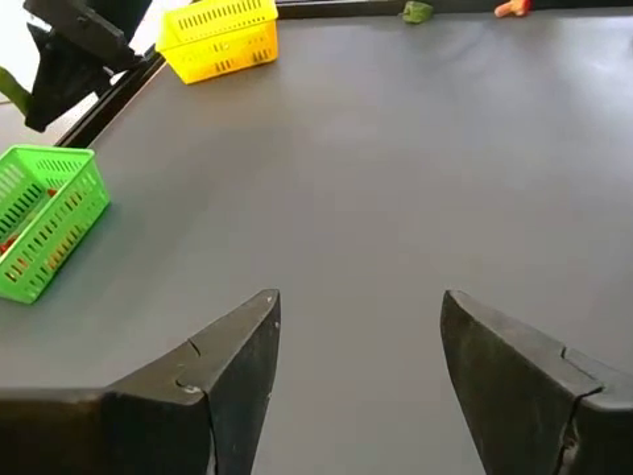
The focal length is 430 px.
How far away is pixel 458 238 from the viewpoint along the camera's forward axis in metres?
0.329

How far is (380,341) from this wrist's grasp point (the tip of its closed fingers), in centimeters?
18.8

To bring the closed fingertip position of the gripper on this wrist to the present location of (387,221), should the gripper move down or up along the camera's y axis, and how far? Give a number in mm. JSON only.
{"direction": "up", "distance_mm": 34}

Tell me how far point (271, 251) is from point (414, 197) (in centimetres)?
13.0

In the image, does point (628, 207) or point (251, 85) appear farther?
point (251, 85)

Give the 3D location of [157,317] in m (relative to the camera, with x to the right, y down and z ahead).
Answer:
(-0.126, 0.063, 0.338)

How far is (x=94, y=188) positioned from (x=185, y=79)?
21.6 centimetres

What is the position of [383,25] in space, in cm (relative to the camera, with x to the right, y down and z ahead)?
(8.8, -27.9, 56.2)

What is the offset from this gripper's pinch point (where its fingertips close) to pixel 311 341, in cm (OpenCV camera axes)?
(-1.4, 5.2, 18.9)

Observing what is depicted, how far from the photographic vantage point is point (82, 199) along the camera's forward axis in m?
0.405

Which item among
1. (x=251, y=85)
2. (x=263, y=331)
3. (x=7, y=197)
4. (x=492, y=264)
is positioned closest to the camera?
(x=263, y=331)

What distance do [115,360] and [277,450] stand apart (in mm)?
148

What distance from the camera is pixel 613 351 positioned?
0.254 m

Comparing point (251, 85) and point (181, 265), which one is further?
point (251, 85)

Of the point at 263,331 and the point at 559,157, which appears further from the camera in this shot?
the point at 559,157

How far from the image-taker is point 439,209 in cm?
35.1

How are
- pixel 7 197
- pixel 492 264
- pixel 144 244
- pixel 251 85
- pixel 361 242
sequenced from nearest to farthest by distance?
1. pixel 492 264
2. pixel 361 242
3. pixel 144 244
4. pixel 7 197
5. pixel 251 85

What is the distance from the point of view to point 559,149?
36.6cm

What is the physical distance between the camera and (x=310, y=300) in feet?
1.048

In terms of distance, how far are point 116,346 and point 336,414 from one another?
0.182 m

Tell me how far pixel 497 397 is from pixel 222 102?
0.512 metres

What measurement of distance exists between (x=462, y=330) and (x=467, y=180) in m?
0.300

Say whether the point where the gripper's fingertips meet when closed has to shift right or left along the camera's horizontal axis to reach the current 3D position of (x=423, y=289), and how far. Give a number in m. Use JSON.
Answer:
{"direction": "right", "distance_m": 0.067}

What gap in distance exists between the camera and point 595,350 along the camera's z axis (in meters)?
0.257

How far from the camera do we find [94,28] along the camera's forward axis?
0.258 m

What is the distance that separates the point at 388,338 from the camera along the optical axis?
0.288 metres

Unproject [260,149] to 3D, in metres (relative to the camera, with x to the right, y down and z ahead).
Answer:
(-0.059, -0.092, 0.449)
